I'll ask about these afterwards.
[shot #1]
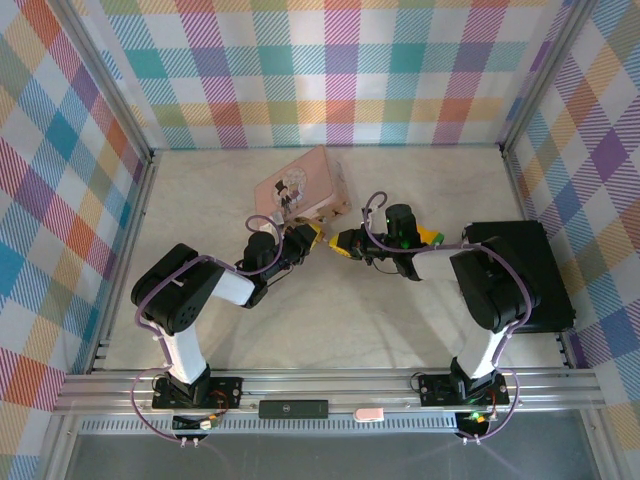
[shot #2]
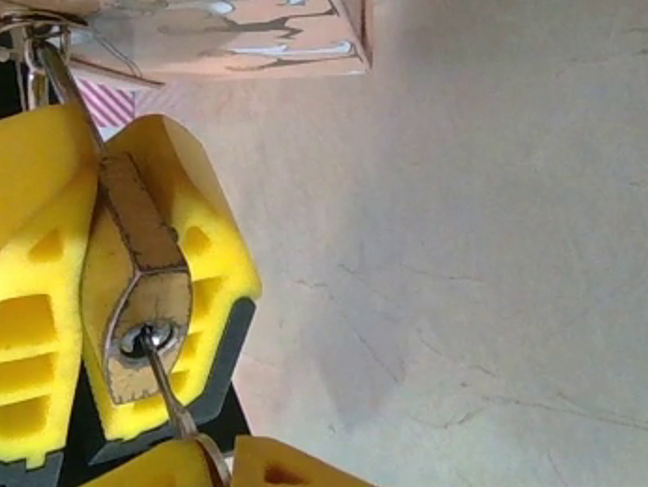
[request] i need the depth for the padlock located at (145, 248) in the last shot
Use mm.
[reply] The camera is separated from the padlock located at (145, 248) in the last shot by 97 mm.
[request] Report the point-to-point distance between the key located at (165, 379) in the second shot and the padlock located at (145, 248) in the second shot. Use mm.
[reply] Straight-line distance, the key located at (165, 379) in the second shot to the padlock located at (145, 248) in the second shot: 26 mm.
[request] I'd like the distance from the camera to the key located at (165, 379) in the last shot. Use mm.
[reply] The camera sees the key located at (165, 379) in the last shot at a depth of 112 mm.
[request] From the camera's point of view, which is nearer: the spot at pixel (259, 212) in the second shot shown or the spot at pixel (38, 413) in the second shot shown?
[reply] Between the spot at pixel (38, 413) in the second shot shown and the spot at pixel (259, 212) in the second shot shown, the nearer to the camera turns out to be the spot at pixel (38, 413) in the second shot shown.
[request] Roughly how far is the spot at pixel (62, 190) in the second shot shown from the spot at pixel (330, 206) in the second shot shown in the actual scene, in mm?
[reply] The spot at pixel (62, 190) in the second shot shown and the spot at pixel (330, 206) in the second shot shown are 204 mm apart.
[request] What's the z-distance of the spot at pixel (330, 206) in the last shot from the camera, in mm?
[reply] In camera coordinates, the spot at pixel (330, 206) in the last shot has a depth of 298 mm.
